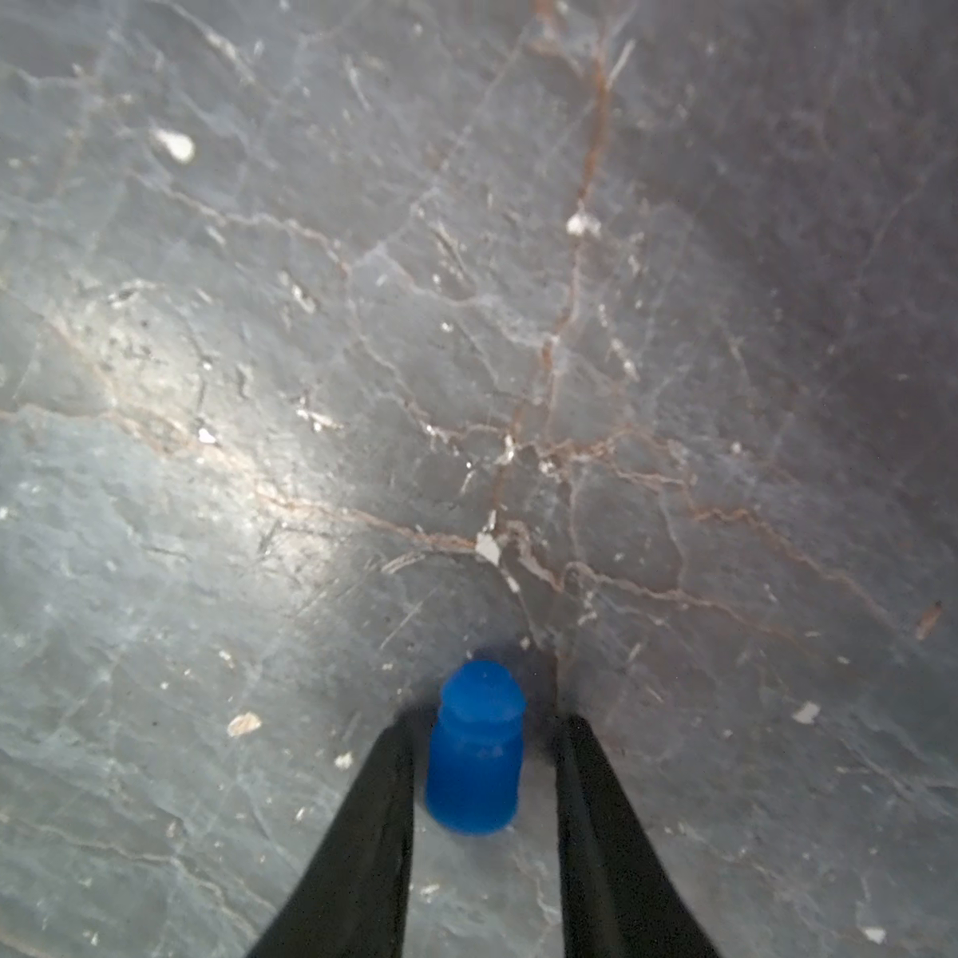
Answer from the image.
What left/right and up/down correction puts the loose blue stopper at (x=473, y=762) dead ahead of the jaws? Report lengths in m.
0.001 meters left and 0.007 meters up
